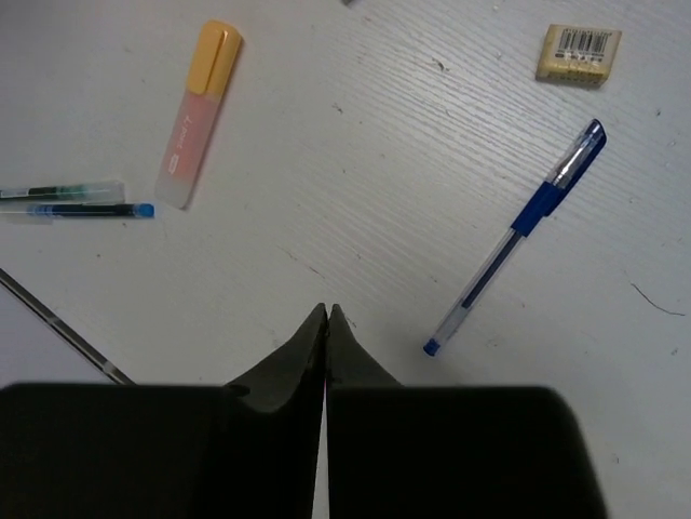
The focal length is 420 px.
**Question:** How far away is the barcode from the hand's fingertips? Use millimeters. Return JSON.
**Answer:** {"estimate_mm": 178}

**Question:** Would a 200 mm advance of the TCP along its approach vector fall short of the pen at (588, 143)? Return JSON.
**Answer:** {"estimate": false}

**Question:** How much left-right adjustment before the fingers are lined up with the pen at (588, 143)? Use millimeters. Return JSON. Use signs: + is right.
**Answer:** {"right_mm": 127}

